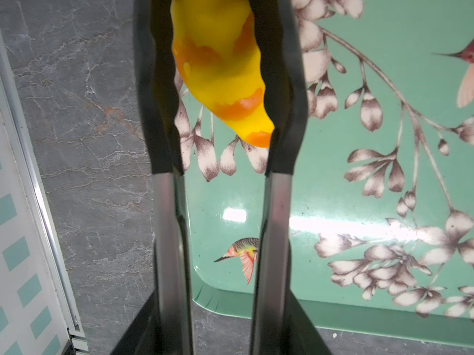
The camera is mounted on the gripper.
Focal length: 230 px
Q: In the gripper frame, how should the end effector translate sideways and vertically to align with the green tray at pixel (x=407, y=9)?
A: 11.0 cm right and 10.4 cm up.
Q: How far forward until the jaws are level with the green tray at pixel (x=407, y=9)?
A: 9.7 cm.
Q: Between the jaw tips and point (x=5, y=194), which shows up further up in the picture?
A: Point (x=5, y=194).
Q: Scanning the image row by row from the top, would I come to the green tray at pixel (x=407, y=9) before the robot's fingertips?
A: Yes.
